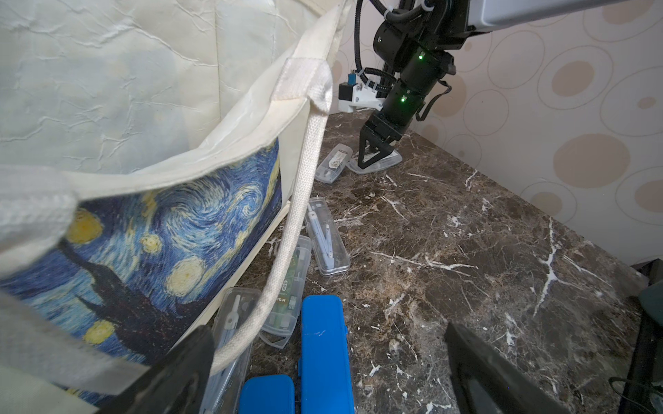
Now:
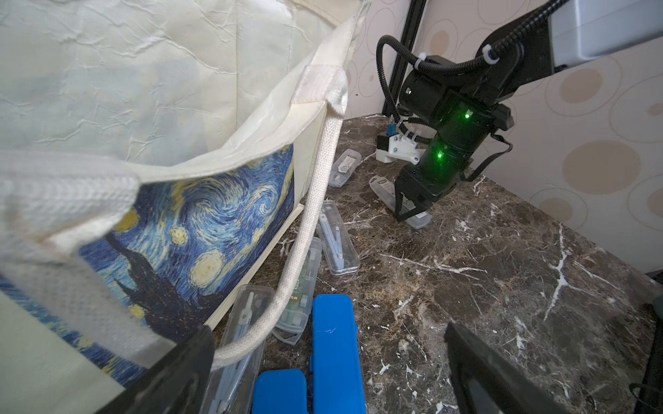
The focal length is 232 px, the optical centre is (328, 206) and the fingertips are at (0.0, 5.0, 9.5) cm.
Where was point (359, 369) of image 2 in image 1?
[349, 371]
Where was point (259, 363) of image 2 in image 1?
[246, 369]
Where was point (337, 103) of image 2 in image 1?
[320, 100]
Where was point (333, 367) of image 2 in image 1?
[321, 370]
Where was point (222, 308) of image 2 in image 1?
[204, 316]
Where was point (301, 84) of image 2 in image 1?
[281, 79]
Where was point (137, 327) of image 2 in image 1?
[89, 356]
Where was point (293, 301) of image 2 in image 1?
[281, 303]
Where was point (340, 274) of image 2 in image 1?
[331, 274]
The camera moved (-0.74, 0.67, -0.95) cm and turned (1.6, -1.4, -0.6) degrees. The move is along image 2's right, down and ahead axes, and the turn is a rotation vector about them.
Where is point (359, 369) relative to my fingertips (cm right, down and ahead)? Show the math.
Same point in image 1: (349, 371)
Lens distortion: small
With the camera's turn undone = (349, 371) rotated by (-1.6, 1.4, 0.6) degrees = (353, 382)
Parallax in y = 382 − 369 = 13 px
Pixels from centre = 382 − 206 = 176 px
Depth = (focal length × move down − pixels from centre × move ahead) ÷ parallax = (232 × 0.67 − 176 × (-0.95)) ÷ 13 = (155.44 − (-167.2)) ÷ 13 = 322.64 ÷ 13 = 24.8 cm
Right of the camera ≈ 3.3 cm
Down from the camera ≈ 16.3 cm
Offset = (right, down, depth) − fingertips = (3.3, 16.3, 24.8) − (0.0, 5.0, 9.5) = (3.3, 11.3, 15.3) cm
Is that point where the fingertips would close? no
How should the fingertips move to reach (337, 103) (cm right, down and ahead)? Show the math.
Same point in image 1: (320, 100)
Lens distortion: small
With the camera's turn undone = (320, 100) rotated by (-1.6, 1.4, 0.6) degrees = (327, 108)
Parallax in x = 327 − 337 = -10 px
Pixels from centre = 327 − 328 = -1 px
Depth = (focal length × move right − pixels from centre × move ahead) ÷ parallax = (232 × (-0.74) − (-1) × (-0.95)) ÷ (-10) = (-171.68 − 0.95) ÷ (-10) = -172.63 ÷ (-10) = 17.3 cm
Right of the camera ≈ 0.6 cm
Down from the camera ≈ -7.2 cm
Offset = (right, down, depth) − fingertips = (0.6, -7.2, 17.3) − (0.0, 5.0, 9.5) = (0.6, -12.2, 7.8) cm
Is that point where the fingertips would close? no
